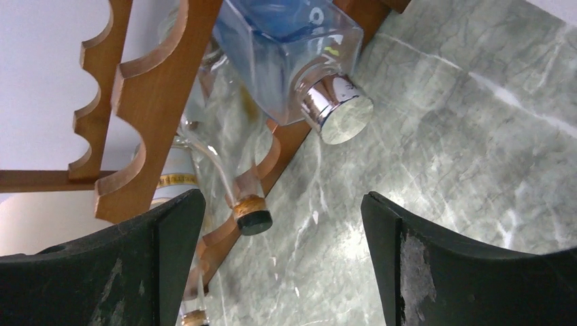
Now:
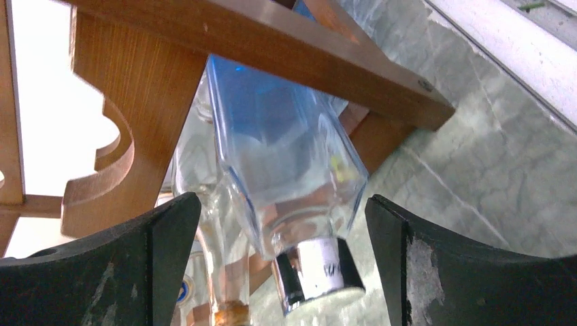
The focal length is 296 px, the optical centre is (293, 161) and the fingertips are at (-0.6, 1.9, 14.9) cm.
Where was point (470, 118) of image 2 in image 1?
out of view
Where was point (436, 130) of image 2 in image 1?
[402, 12]
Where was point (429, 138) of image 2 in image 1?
[397, 20]
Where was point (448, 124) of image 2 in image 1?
[410, 5]
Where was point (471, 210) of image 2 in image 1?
[434, 57]
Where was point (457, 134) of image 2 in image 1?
[418, 9]
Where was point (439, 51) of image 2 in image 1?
out of view
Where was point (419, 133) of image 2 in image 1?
[389, 19]
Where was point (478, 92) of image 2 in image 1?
out of view
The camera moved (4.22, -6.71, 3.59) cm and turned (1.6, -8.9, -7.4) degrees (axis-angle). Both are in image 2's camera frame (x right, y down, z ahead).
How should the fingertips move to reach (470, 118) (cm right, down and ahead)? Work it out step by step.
Same point in image 1: out of view, so can't triangulate
Depth ≈ 13.6 cm
Right of the camera = (x − centre x) × depth / focal length = (470 − 293) × 13.6 / 296 = 8.1 cm
Down from the camera = (y − centre y) × depth / focal length = (118 − 161) × 13.6 / 296 = -2.0 cm
Offset = (right, down, depth) − fingertips = (8.1, -2.0, 13.6) − (-0.6, 1.9, 14.9) = (8.7, -3.9, -1.3) cm
Would closing now pinch that exact spot? no
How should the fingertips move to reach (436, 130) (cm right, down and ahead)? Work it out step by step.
Same point in image 1: (402, 12)
Lens distortion: small
Corrected for the turn = (402, 12) rotated by (-1.6, 8.9, 7.4) degrees = (475, 30)
Parallax in y = 30 − 130 = -100 px
Pixels from centre = 30 − 161 = -131 px
Depth = (focal length × move down − pixels from centre × move ahead) / parallax = (296 × (-6.71) − (-131) × 3.59) / (-100) = (-1986.16 − (-470.29)) / (-100) = -1515.87 / (-100) = 15.2 cm
Right of the camera = (x − centre x) × depth / focal length = (436 − 293) × 15.2 / 296 = 7.3 cm
Down from the camera = (y − centre y) × depth / focal length = (130 − 161) × 15.2 / 296 = -1.6 cm
Offset = (right, down, depth) − fingertips = (7.3, -1.6, 15.2) − (-0.6, 1.9, 14.9) = (7.9, -3.5, 0.3) cm
Would closing now pinch that exact spot? no
